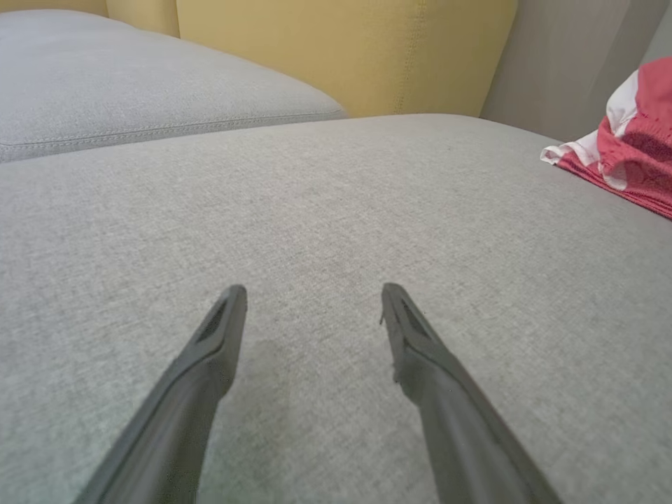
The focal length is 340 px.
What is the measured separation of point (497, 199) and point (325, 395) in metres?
0.183

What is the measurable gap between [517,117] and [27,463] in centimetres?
93.7

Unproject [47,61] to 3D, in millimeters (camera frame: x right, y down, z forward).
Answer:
(-458, -305, 509)

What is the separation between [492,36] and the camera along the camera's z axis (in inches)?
24.71

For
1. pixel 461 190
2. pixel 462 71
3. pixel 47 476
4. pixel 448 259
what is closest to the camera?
pixel 47 476

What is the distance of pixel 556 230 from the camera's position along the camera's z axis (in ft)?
0.658

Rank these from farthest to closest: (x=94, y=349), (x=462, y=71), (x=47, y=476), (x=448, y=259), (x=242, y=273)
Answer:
(x=462, y=71)
(x=448, y=259)
(x=242, y=273)
(x=94, y=349)
(x=47, y=476)

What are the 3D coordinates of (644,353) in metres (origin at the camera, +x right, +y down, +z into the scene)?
(0.115, 0.038, 0.130)

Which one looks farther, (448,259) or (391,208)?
(391,208)

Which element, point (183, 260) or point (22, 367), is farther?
point (183, 260)

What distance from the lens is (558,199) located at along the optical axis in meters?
0.242

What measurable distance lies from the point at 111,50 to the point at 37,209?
590 mm

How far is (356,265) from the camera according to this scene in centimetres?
14.7

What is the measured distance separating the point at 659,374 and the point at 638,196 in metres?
0.199

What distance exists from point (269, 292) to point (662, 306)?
0.174 m

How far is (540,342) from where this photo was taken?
0.125 m

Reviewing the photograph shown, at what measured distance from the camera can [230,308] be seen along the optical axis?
0.287 feet

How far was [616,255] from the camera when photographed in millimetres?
187

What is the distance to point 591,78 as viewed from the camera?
68.0cm

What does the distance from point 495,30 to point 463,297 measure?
0.670m

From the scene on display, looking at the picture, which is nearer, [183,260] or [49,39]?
[183,260]

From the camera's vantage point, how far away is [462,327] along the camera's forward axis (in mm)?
126

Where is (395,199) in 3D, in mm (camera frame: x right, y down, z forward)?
(35, -31, 205)
